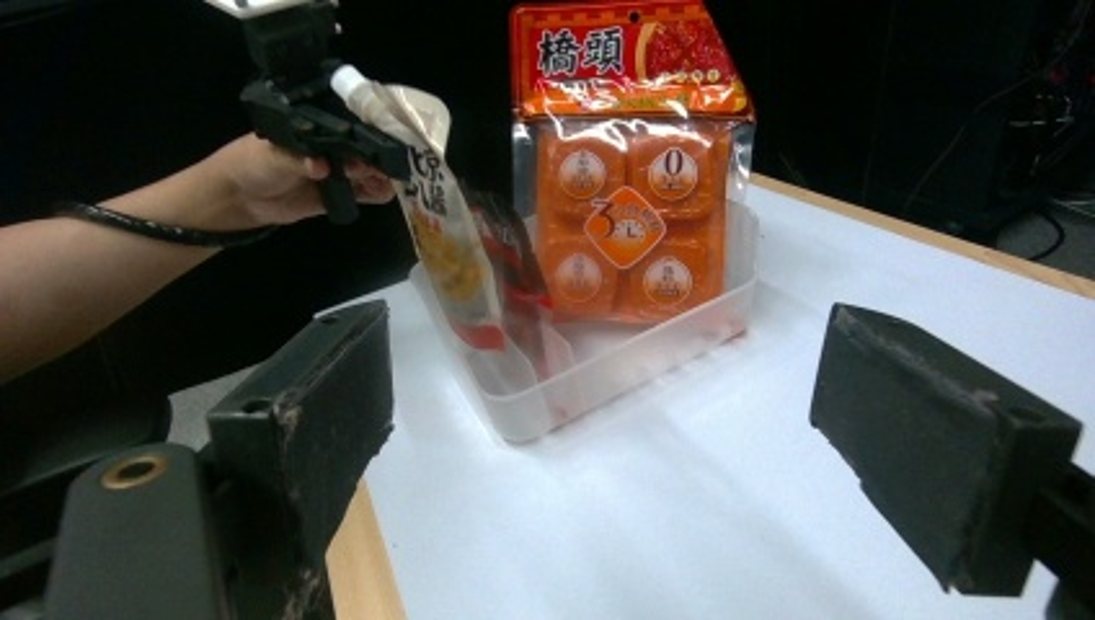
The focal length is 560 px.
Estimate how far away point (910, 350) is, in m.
0.073
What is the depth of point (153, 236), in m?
0.416
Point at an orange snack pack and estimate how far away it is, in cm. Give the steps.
Position in the image: (634, 122)
Edge pixels: (514, 164), (746, 159)
Size in the image = sqrt((746 - 514)^2 + (164 - 159)^2) = 232 px
Physical size: about 17.8 cm
Distance = focal length * physical size / size in the image = 560 * 17.8 / 232 = 43.0 cm
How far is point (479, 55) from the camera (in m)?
1.185
